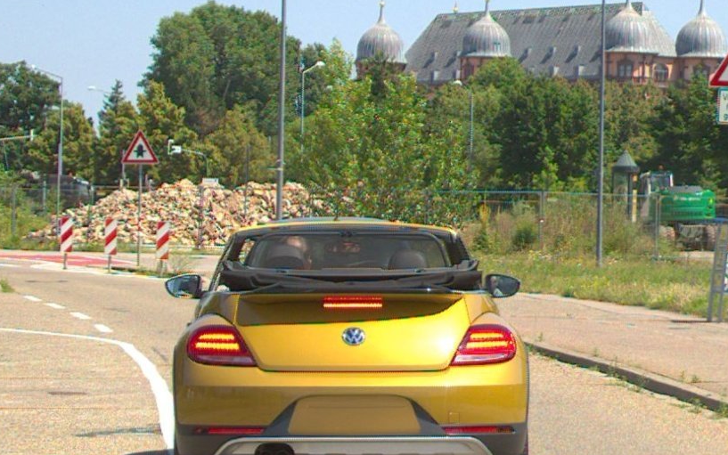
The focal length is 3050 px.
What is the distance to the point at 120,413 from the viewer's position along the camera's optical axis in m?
22.6

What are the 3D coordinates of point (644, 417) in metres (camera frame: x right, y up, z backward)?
(2.05, -1.37, -22.18)

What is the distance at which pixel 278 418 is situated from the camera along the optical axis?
14285mm

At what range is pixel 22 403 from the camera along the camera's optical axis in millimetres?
23627

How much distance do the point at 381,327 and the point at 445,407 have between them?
530 millimetres

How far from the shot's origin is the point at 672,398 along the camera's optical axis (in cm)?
2439

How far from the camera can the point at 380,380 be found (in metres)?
14.3

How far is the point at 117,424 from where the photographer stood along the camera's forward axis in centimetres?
2159

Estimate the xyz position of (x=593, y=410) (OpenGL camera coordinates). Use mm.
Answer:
(1705, -1358, -22675)

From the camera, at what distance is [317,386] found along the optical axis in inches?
564

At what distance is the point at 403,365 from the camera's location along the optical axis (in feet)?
47.1

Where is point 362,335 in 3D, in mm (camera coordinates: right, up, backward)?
(-10, -503, -14415)

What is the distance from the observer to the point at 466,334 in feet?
47.6
